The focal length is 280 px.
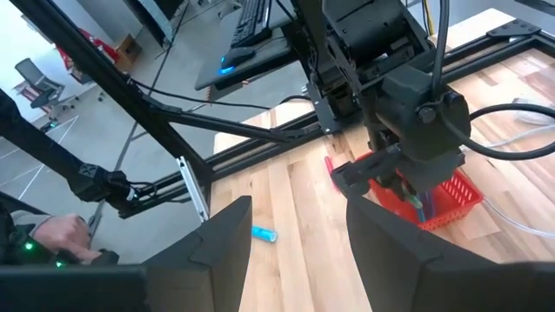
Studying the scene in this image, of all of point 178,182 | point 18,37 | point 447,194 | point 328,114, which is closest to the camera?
point 447,194

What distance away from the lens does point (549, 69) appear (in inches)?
19.44

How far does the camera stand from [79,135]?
395.3 centimetres

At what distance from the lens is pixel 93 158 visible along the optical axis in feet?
10.590

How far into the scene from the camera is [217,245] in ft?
0.215

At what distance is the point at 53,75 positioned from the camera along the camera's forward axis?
4.442 metres

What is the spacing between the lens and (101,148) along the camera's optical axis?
3.315 meters

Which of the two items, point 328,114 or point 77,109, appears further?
point 77,109

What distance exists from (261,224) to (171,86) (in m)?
3.466

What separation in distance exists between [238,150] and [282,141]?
0.129 metres

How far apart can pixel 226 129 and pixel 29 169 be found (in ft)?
14.362

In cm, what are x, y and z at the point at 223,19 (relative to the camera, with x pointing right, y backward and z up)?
(-24.5, -126.5, 61.5)

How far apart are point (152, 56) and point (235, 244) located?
5485mm

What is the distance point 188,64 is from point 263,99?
2059 mm

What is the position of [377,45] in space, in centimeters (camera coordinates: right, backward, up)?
(9.7, -27.6, 10.8)

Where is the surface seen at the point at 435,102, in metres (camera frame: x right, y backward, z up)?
(0.128, -0.229, 0.043)

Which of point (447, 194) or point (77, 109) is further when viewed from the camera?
point (77, 109)

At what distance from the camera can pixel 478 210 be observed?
399 mm

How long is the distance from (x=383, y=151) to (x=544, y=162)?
261mm

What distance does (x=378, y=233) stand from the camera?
7.9cm

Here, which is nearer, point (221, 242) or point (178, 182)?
point (221, 242)

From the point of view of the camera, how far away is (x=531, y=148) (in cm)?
42.3

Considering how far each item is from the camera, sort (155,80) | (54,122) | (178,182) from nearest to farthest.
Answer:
(178,182), (155,80), (54,122)
